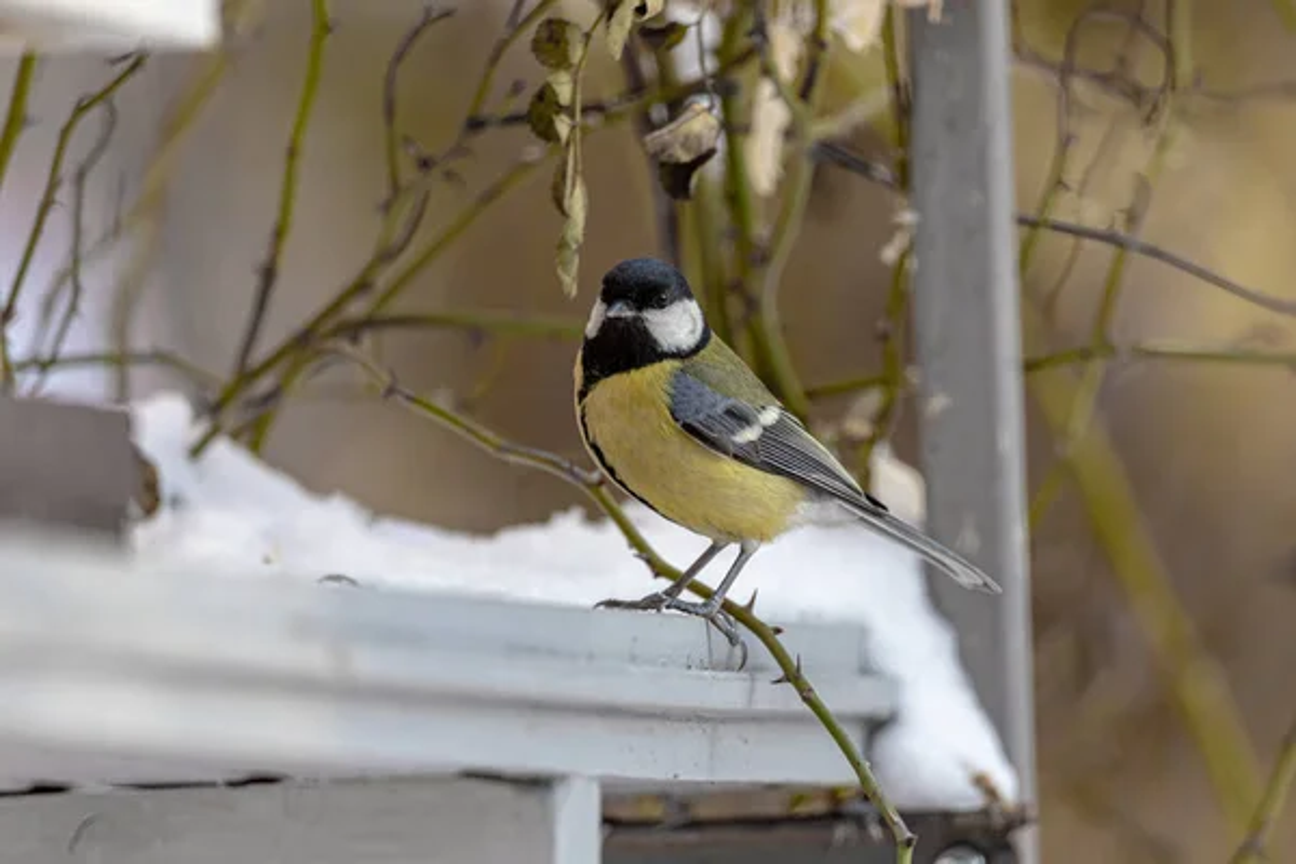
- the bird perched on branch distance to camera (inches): 28.6
